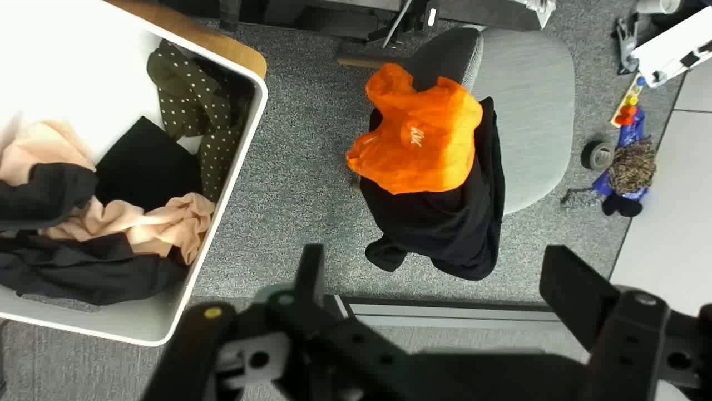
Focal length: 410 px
is the dotted cloth seen at (192, 94) nearer to camera compared to point (673, 107)
(Y/N)
Y.
Can you tell me which is farther away, point (571, 89) or point (381, 131)? Tell me briefly.
point (571, 89)
Let me know the depth of point (465, 195). A rough figure will do. Tell me briefly.
0.61 m, roughly.
Report the point-to-point distance between point (69, 229) and point (571, 89). A rough figure will do. Tell me briefly.
Around 1.07 m, point to point.
I need to know which is nearer the camera, point (69, 229) or point (28, 373). Tell me briefly.
Looks like point (69, 229).
Work out how far point (347, 184) is from the camera's viewpoint. A rough figure will do. Tell me briefly.
1.42 m.
